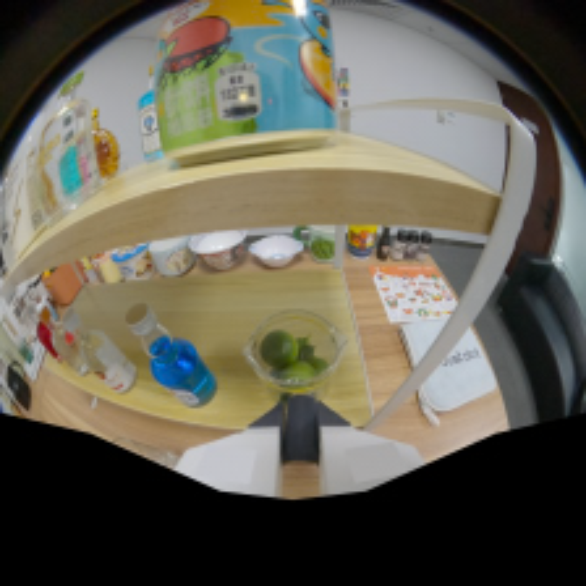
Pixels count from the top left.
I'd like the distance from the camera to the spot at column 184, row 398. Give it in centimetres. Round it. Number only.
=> 15
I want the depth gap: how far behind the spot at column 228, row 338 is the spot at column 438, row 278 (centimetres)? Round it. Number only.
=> 30
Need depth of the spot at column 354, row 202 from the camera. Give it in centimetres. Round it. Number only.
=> 4
